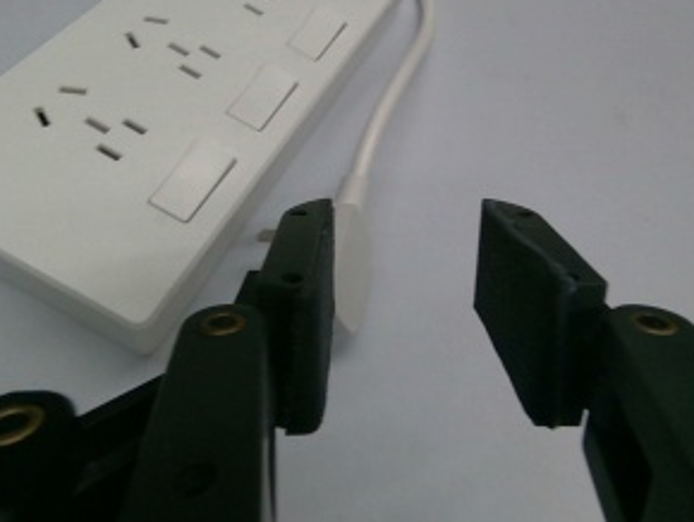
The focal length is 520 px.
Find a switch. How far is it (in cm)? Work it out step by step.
Position in the image: (207, 161)
Edge pixels: (175, 166), (208, 193)
Size in the image = sqrt((208 - 175)**2 + (193 - 166)**2) = 43 px
Actual size ~ 1.4 cm
Distance from the camera = focal length * actual size / size in the image = 520 * 1.4 / 43 = 16.9 cm
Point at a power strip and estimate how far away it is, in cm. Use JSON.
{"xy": [89, 175], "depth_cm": 15.7}
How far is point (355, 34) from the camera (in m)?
0.220
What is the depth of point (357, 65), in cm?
23.8
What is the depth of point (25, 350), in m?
0.152
